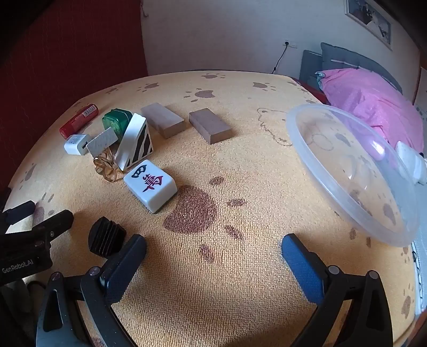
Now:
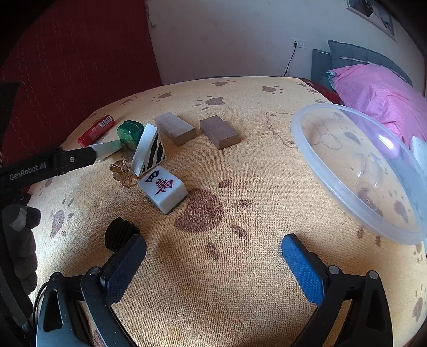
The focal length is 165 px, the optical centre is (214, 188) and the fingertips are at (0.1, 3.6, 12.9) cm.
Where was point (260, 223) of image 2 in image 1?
[255, 224]
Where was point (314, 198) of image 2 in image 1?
[308, 199]
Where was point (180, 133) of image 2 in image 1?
[169, 125]
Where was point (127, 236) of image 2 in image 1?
[113, 238]
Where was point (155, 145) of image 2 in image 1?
[142, 137]
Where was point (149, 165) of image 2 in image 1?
[135, 158]
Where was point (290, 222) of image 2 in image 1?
[285, 223]
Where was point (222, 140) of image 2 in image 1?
[213, 134]
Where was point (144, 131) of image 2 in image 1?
[131, 121]
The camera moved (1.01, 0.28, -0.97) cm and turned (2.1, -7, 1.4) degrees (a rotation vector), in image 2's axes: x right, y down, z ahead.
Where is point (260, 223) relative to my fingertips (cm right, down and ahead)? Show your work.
Same point in image 1: (255, 224)
Lens distortion: small
Without the rotation = (255, 224) rotated by (-2.1, 7, -1.4) degrees = (279, 231)
Parallax in x = 279 - 260 = 19 px
Pixels from centre = 279 - 214 = 65 px
Depth = (focal length * move right - pixels from centre * move ahead) / parallax = (165 * 1.01 - 65 * (-0.97)) / 19 = (166.65 - (-63.05)) / 19 = 229.7 / 19 = 12.1 cm
Right of the camera: about 3.5 cm
Down from the camera: about 2.7 cm
From the fingertips = (right, down, depth) - fingertips = (3.5, 2.7, 12.1) - (0.1, 3.6, 12.9) = (3.4, -0.9, -0.8) cm
Would closing now pinch that exact spot? maybe
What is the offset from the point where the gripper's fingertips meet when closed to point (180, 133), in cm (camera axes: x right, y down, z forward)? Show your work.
Same point in image 1: (169, 125)
Lens distortion: small
Without the rotation = (169, 125) rotated by (-2.1, 7, -1.4) degrees = (189, 134)
Parallax in x = 189 - 180 = 9 px, too small to triangulate
Estimated depth: about 19.7 cm
Right of the camera: about -4.3 cm
Down from the camera: about -6.9 cm
From the fingertips = (right, down, depth) - fingertips = (-4.3, -6.9, 19.7) - (0.1, 3.6, 12.9) = (-4.4, -10.5, 6.8) cm
Would closing now pinch that exact spot? no
